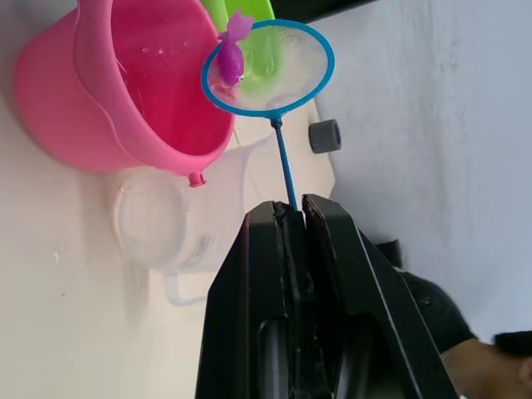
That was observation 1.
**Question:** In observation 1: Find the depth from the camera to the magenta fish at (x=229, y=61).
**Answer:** roughly 21.3cm

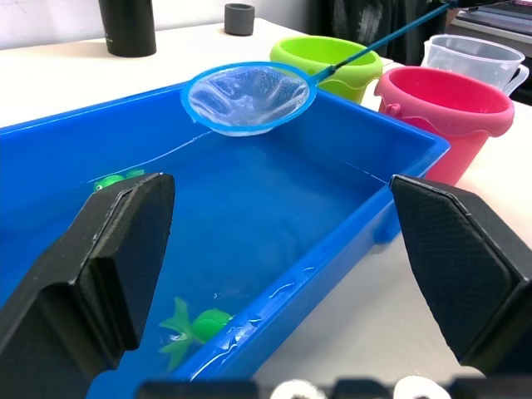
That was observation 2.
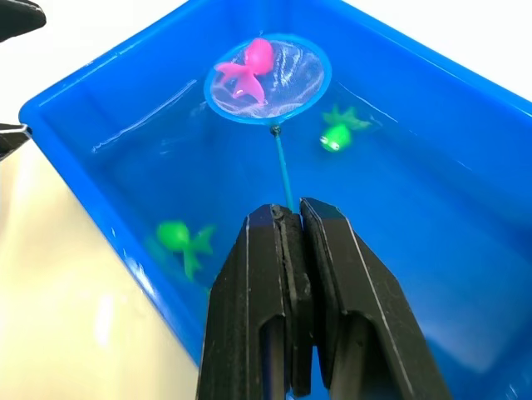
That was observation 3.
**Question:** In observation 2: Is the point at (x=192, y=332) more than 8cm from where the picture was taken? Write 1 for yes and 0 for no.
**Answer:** 1

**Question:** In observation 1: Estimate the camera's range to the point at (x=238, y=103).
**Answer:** roughly 20.4cm

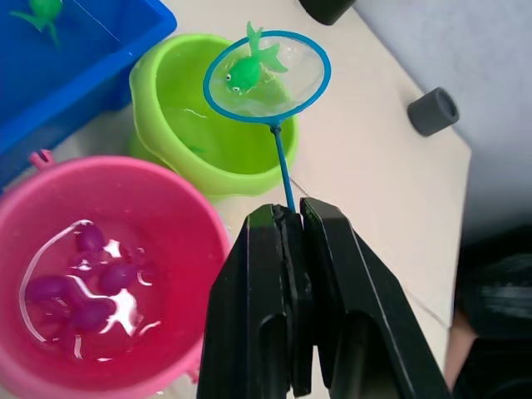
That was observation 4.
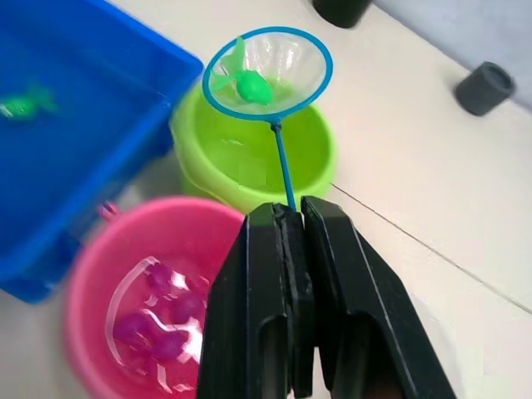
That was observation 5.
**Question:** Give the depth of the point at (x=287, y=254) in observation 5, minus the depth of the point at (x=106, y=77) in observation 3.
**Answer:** -14.0cm

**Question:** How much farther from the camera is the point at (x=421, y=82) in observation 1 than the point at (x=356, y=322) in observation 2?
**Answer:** 51.2cm

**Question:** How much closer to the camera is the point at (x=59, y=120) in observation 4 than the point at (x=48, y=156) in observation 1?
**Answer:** 3.1cm

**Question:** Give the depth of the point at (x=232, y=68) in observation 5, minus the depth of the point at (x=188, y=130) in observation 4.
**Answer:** -7.4cm

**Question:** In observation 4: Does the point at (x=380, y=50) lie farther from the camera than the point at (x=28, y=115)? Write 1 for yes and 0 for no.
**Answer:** 1

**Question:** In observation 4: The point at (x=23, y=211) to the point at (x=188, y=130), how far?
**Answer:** roughly 15.2cm

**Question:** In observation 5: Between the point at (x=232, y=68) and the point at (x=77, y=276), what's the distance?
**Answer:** roughly 14.1cm

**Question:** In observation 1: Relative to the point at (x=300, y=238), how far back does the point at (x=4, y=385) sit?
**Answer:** roughly 9.7cm

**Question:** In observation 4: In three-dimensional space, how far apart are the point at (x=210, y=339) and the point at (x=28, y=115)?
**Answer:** roughly 15.2cm

